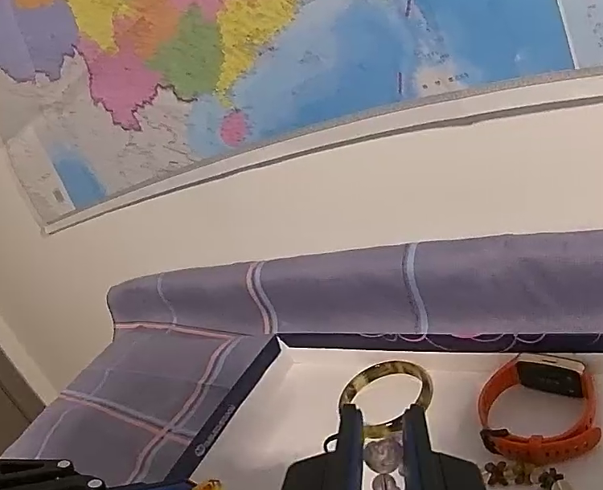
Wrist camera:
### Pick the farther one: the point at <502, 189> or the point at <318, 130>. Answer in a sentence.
The point at <318, 130>, it's more distant.

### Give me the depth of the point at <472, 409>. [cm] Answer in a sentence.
I'd say 26.9 cm.

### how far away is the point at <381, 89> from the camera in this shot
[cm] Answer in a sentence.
That's 33.6 cm.

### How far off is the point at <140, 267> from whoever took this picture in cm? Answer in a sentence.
It's 65.4 cm away.

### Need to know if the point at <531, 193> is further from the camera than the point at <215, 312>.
No

